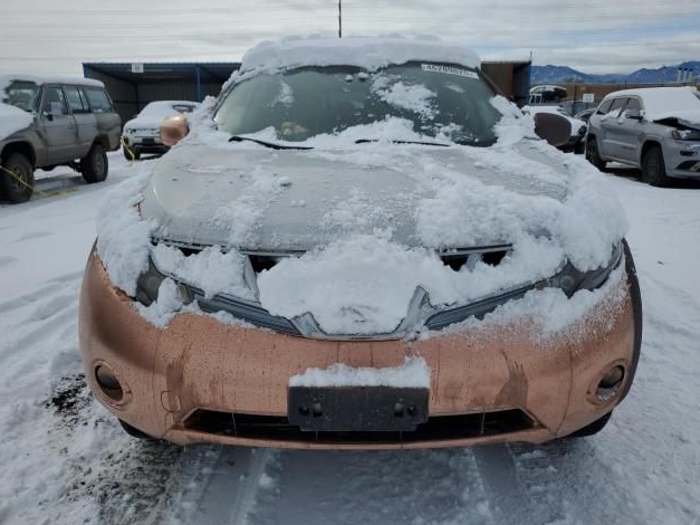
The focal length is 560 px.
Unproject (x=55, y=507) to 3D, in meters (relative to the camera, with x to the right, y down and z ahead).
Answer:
(-1.01, 0.84, 1.92)

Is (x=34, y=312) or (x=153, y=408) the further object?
(x=34, y=312)

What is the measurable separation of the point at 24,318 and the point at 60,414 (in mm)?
1404

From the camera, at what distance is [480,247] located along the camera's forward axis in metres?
1.77

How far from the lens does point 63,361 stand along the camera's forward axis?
9.89 feet

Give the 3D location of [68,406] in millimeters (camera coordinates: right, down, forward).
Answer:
(-1293, 659, 2585)

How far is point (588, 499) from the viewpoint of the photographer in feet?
6.31

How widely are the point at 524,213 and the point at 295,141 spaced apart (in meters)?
1.24

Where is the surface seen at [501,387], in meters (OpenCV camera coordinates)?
(0.44, 0.36, 1.62)

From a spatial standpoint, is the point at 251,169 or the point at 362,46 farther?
the point at 362,46

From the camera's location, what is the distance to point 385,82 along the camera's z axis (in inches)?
121

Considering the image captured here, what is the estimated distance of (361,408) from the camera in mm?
1576

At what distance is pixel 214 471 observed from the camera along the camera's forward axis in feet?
6.83

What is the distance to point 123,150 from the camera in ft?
51.3

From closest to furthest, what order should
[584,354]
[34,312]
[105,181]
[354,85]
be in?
[584,354] < [354,85] < [34,312] < [105,181]

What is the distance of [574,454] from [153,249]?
1.75m

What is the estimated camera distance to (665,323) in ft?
11.4

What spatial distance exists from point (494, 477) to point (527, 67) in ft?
59.4

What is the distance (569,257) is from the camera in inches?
71.2

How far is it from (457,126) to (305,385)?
1.78 m

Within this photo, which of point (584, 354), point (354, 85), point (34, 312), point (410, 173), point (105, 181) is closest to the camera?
point (584, 354)

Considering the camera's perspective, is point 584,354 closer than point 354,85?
Yes

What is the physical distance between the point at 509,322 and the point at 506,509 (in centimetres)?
68
